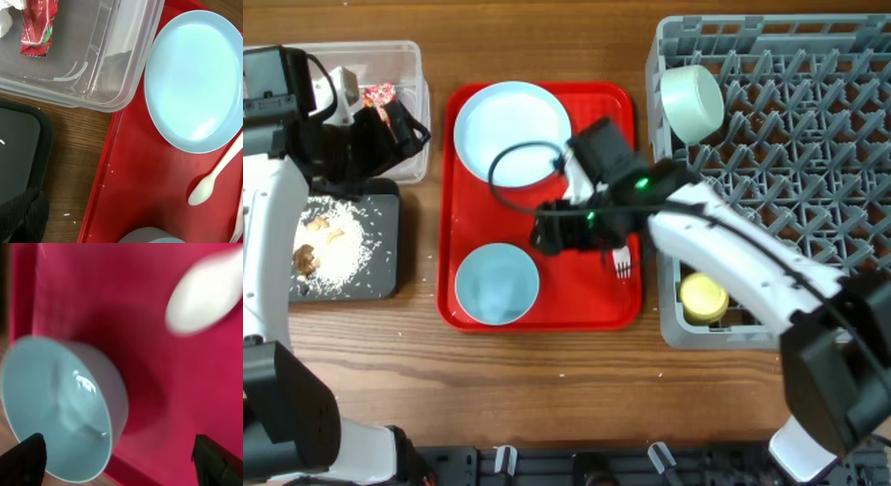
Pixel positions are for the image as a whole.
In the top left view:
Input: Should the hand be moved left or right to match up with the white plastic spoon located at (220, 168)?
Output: right
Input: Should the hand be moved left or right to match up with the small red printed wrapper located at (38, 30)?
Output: left
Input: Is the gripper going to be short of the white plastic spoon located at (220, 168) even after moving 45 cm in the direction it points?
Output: No.
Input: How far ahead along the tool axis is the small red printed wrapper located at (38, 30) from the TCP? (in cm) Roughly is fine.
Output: 14
